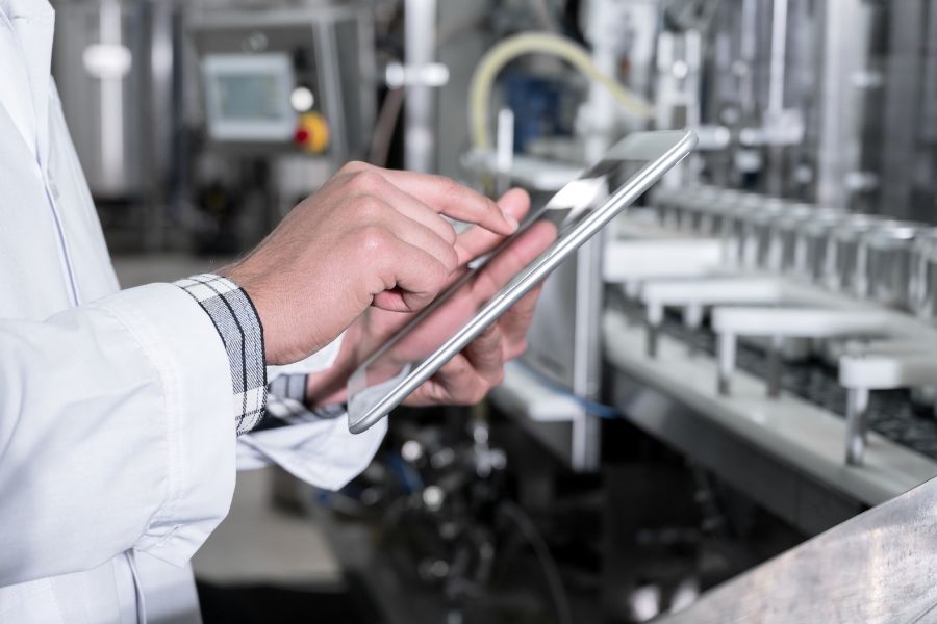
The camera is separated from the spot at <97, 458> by 795 millimeters.
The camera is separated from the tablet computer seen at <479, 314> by 818 millimeters.
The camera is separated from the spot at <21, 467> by 782 millimeters.
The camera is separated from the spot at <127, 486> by 804 millimeters.
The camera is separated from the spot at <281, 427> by 1076 millimeters.
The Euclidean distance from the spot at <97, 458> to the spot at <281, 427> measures 286 millimeters.
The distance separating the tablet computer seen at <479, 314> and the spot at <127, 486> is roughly 184 millimeters.
